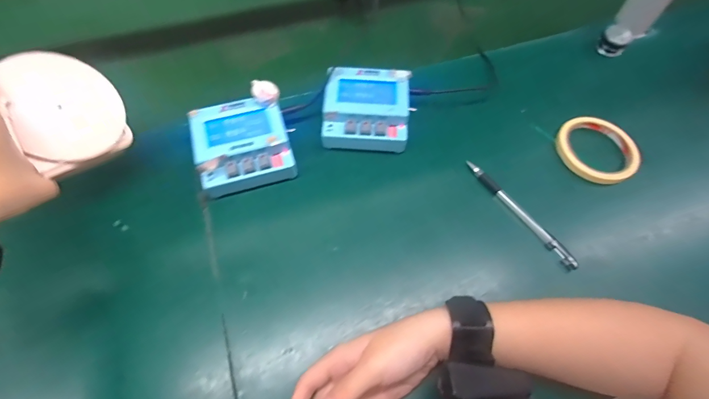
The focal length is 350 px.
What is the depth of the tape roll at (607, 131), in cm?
43.6
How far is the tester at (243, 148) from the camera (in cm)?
41.6
